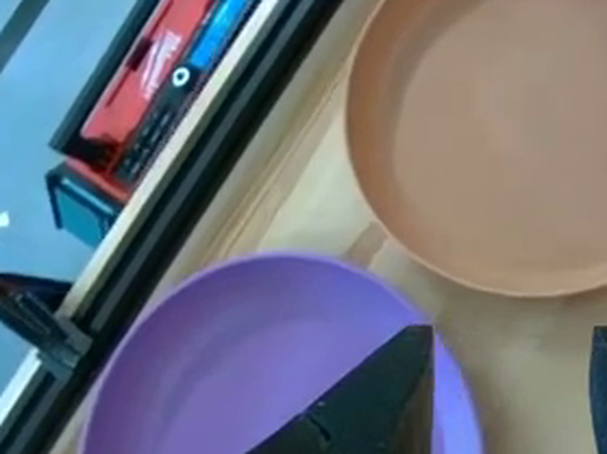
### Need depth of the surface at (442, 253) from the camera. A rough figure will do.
I'd estimate 32 cm.

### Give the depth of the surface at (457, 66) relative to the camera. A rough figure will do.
The surface at (457, 66) sits about 35 cm away.

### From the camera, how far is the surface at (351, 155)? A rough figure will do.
The camera is 34 cm from the surface at (351, 155).

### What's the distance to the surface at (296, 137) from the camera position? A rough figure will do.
It's about 38 cm away.

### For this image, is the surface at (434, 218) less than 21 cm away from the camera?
No.

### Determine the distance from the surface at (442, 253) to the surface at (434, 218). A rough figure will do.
It comes to 2 cm.

